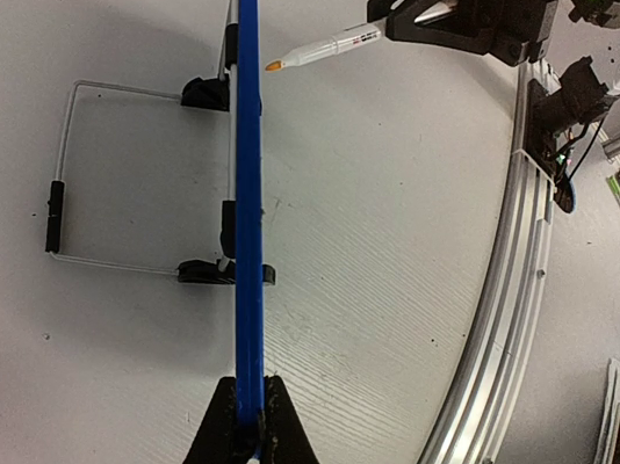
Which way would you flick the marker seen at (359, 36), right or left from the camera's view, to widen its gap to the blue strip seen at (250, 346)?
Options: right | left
right
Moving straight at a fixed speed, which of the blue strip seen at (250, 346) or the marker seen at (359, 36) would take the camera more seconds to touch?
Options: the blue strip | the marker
the marker
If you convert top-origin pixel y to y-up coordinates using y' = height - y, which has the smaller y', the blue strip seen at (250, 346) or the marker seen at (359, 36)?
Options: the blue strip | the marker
the blue strip
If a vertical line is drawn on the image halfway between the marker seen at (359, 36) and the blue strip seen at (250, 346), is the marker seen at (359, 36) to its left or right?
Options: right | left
right
